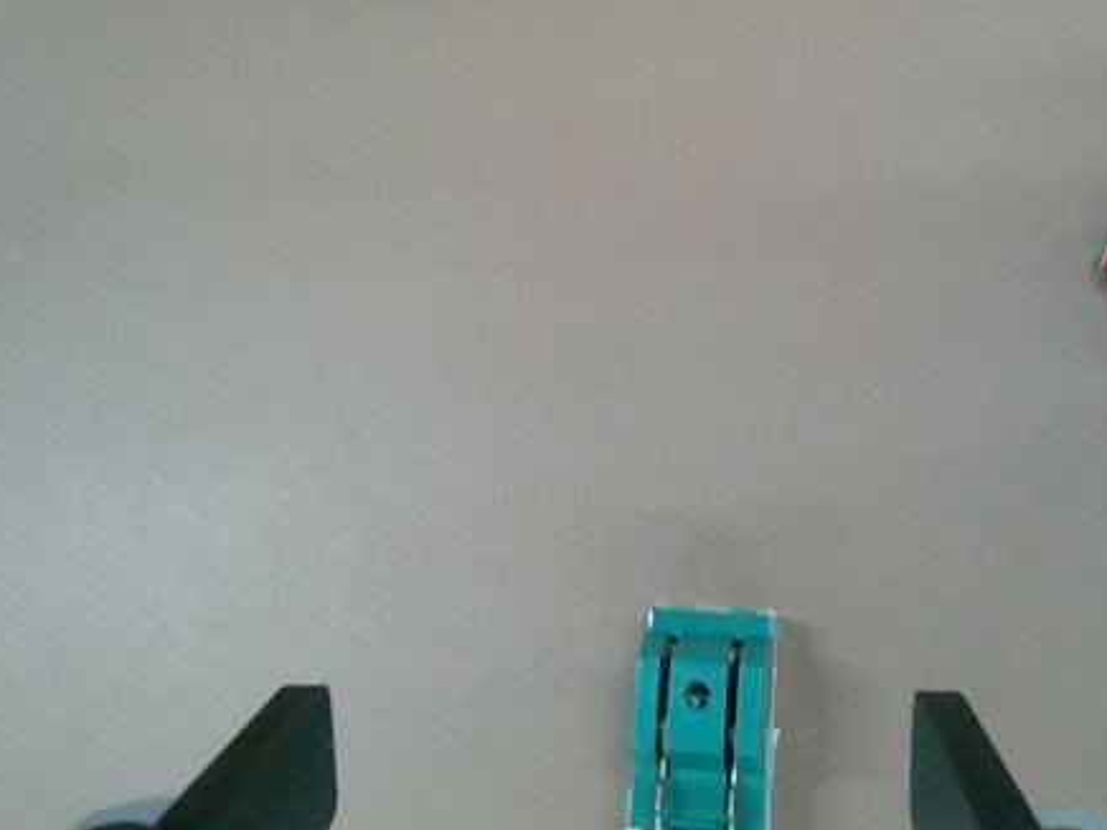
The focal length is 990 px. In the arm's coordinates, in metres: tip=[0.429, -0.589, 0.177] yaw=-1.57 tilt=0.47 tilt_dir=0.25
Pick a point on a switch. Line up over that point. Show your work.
Switch: at (702, 810)
Going straight down, the gripper lands at: (712, 748)
Error right in the picture ≈ -0.004 m
Error up in the picture ≈ -0.018 m
Picture right, in the arm's axes = (cos(yaw), sin(yaw)) = (cos(-1.57), sin(-1.57)) = (0.001, -1.000)
Picture up, in the arm's axes = (-sin(yaw), cos(yaw)) = (1.000, 0.001)
Move = error right · picture right + error up · picture up = -0.004 · (0.001, -1.000) + (-0.018) · (1.000, 0.001) = (-0.018, 0.004) m
Goal = tip + move = (0.429, -0.589) + (-0.018, 0.004) = (0.411, -0.585) m
Distance to move = √((-0.018)² + 0.004²) = 0.018 m
Lined up before the move (within 0.02 m)? 0.018 < 0.02, so yes
